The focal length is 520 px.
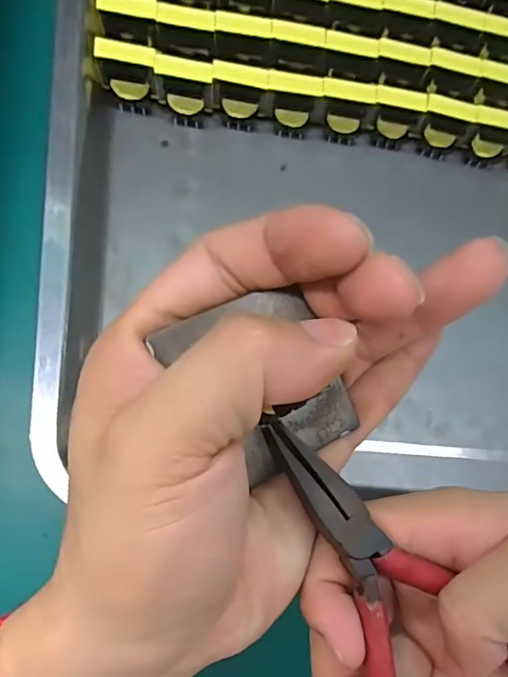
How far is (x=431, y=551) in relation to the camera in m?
0.145

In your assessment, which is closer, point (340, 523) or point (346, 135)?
point (340, 523)

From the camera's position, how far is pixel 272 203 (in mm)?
288

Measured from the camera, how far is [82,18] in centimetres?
28.6

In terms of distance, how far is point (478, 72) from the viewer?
0.922 feet

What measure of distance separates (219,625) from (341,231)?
0.106 metres

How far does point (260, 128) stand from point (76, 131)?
0.085 m

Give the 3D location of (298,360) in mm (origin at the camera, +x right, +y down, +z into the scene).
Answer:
(11, 8, 119)

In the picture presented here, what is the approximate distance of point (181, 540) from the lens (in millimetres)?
107

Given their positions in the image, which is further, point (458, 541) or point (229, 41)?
point (229, 41)

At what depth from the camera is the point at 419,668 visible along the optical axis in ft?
0.484

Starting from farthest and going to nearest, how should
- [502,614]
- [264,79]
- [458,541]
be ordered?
[264,79] → [458,541] → [502,614]

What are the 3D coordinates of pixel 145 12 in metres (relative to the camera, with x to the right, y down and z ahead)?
(-0.041, -0.125, 0.282)

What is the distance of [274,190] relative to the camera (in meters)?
0.290

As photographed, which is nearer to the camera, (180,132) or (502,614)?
(502,614)

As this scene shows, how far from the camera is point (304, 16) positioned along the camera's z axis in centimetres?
28.8

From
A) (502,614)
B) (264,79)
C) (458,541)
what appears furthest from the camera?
(264,79)

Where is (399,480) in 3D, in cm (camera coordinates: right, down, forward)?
(7.4, 7.5, 24.5)

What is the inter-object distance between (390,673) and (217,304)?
4.66 inches

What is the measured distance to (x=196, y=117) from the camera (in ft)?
0.963

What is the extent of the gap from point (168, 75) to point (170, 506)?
219 millimetres

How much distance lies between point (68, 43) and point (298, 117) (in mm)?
102

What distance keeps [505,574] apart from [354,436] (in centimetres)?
6.2
